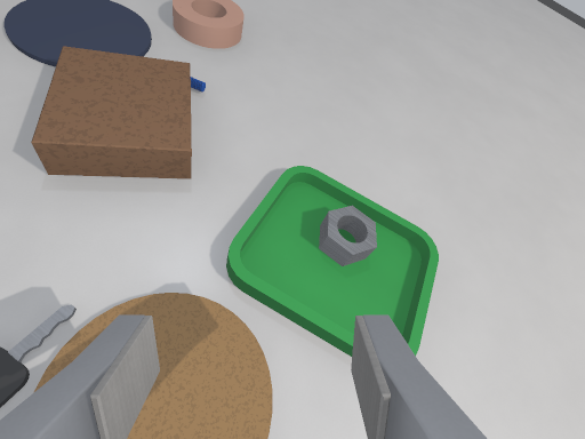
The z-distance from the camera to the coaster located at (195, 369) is 15.4 cm.
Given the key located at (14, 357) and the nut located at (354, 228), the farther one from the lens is the nut.
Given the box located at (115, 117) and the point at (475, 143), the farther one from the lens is the point at (475, 143).
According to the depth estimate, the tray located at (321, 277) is 20.0 cm from the camera.
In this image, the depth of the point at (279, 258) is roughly 19.9 cm.
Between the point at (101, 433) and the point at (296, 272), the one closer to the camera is the point at (101, 433).
